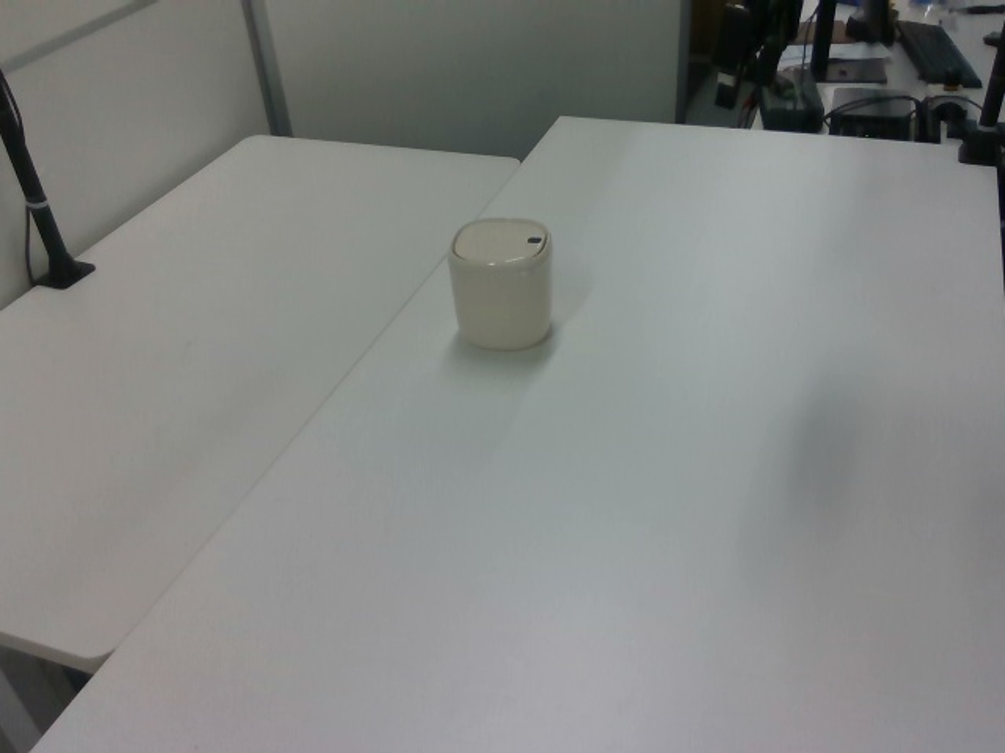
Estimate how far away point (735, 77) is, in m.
0.962
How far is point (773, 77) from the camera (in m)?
1.037
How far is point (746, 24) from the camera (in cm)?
91.5
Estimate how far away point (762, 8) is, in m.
0.933
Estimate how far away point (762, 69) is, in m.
1.041
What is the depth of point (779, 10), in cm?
96.5
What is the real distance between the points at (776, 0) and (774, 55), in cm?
8.1
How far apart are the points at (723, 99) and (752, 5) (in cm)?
9.2
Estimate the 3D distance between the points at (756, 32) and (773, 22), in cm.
1.8
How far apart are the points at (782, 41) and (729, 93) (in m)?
0.102
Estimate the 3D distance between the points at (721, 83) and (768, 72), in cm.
10.1
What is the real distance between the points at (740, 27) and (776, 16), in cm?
5.6
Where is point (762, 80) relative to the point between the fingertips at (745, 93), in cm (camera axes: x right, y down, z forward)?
2.6, -2.2, 2.7
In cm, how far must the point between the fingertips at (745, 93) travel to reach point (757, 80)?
4.3
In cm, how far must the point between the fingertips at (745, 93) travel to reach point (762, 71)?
4.5
